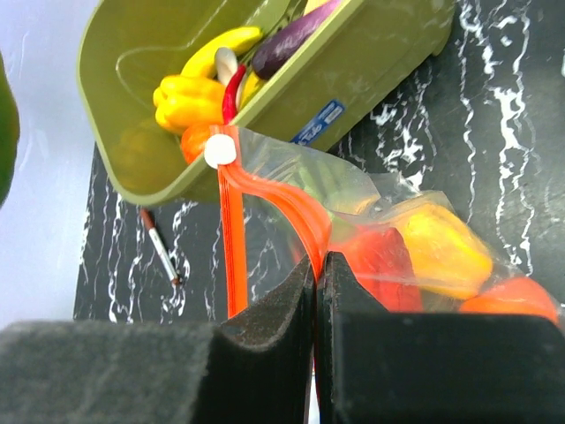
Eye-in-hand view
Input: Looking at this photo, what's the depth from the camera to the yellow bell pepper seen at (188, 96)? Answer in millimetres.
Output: 433 mm
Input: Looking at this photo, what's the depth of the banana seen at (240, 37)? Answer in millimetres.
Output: 482 mm
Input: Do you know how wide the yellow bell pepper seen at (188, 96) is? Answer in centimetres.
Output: 8.1 cm
